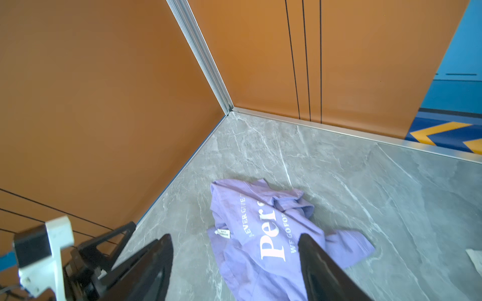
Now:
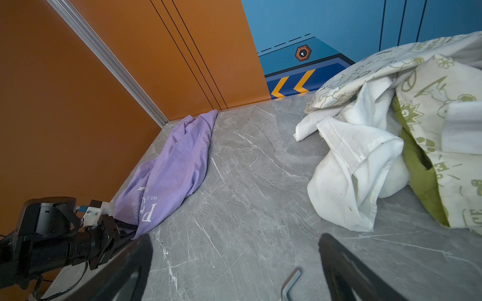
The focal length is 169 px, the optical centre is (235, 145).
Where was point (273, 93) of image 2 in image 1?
[415, 134]
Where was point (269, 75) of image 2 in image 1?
[430, 111]
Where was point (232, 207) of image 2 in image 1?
out of view
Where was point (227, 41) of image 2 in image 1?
[387, 41]
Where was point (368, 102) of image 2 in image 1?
out of view
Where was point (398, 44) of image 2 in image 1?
out of view
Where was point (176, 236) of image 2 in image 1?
out of view
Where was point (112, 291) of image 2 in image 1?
on the gripper
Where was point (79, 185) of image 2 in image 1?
[137, 170]
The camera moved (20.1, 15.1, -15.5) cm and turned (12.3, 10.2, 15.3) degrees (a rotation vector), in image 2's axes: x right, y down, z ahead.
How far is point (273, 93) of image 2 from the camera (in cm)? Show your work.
Same point in image 1: (415, 134)
Lens distortion: small
With the camera's turn undone = (415, 134) rotated by (-12.3, -10.2, -15.3) degrees = (355, 133)
Parallax in x = 355 - 273 = 82 px
Pixels from centre = 355 - 235 = 120 px
Depth = (focal length * move right - pixels from centre * move ahead) / parallax = (169 * 20.1 - 120 * (-15.5)) / 82 = (3396.9 - (-1860)) / 82 = 5256.9 / 82 = 64.1 cm
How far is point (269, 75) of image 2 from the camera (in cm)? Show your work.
Same point in image 1: (430, 111)
Lens distortion: small
With the camera's turn undone = (430, 111) rotated by (-12.3, -10.2, -15.3) degrees = (358, 113)
Parallax in x = 358 - 269 = 89 px
Pixels from centre = 358 - 235 = 123 px
Depth = (focal length * move right - pixels from centre * move ahead) / parallax = (169 * 20.1 - 123 * (-15.5)) / 89 = (3396.9 - (-1906.5)) / 89 = 5303.4 / 89 = 59.6 cm
